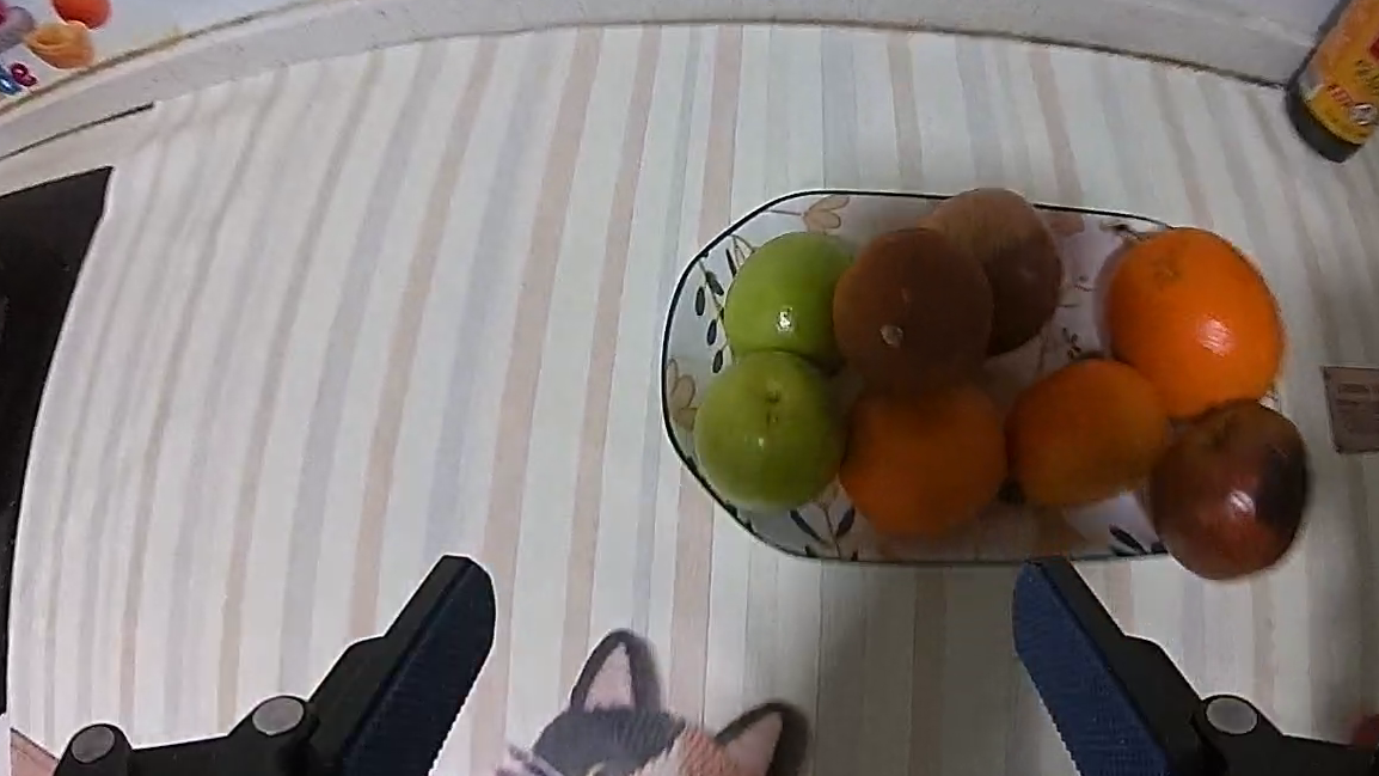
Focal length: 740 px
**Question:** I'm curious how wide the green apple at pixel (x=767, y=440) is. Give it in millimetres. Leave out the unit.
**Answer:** 48

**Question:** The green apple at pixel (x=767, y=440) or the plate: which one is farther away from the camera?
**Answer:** plate

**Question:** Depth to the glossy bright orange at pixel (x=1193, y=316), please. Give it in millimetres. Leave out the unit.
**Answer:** 242

